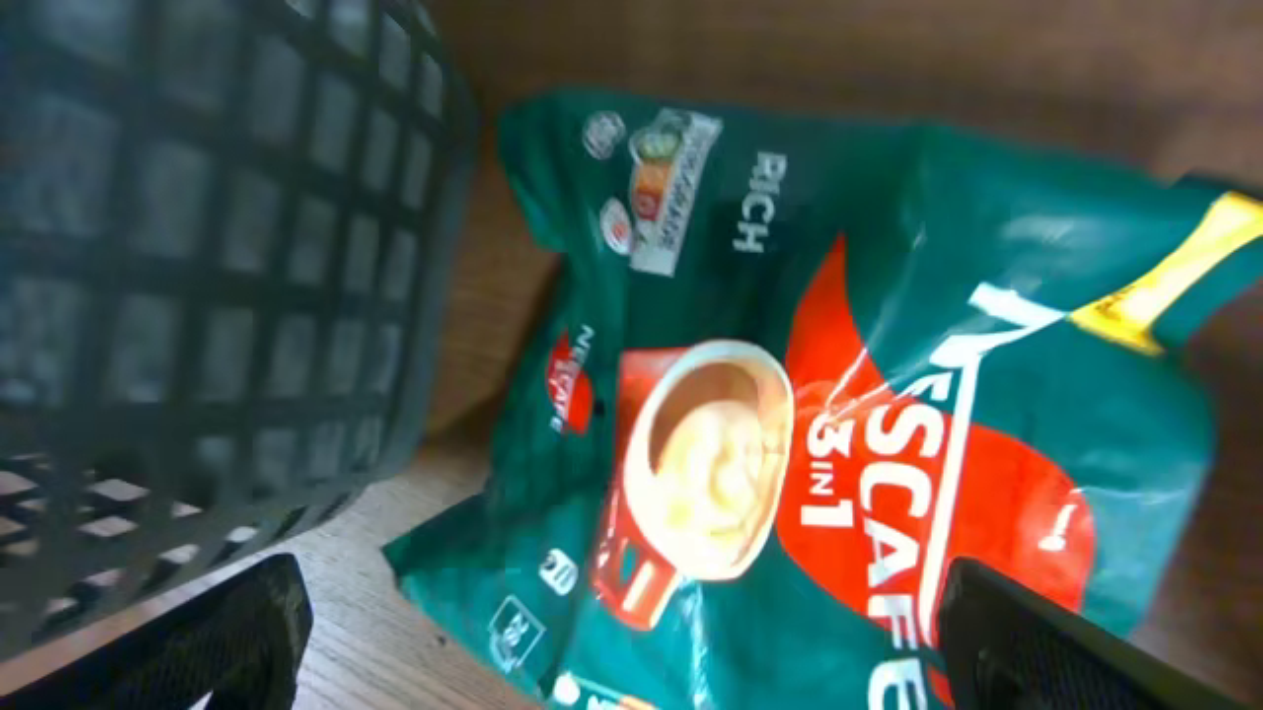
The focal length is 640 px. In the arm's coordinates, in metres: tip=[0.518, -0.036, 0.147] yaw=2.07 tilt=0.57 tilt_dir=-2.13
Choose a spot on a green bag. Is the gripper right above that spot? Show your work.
Green bag: pixel (853, 387)
Spot straight below the gripper: (701, 516)
Error right in the image: about 0.035 m
Error up in the image: about 0.031 m
Image right, in the arm's axes = (cos(yaw), sin(yaw)) = (cos(2.07), sin(2.07)) = (-0.479, 0.878)
Image up, in the arm's axes = (-sin(yaw), cos(yaw)) = (-0.878, -0.479)
Move = error right * image right + error up * image up = 0.035 * (-0.479, 0.878) + 0.031 * (-0.878, -0.479) = (-0.044, 0.016) m
Target = tip + move = (0.518, -0.036) + (-0.044, 0.016) = (0.474, -0.020) m
Distance to move = sqrt((-0.044)^2 + 0.016^2) = 0.047 m
Lined up (within 0.02 m)? 0.047 >= 0.02, so no
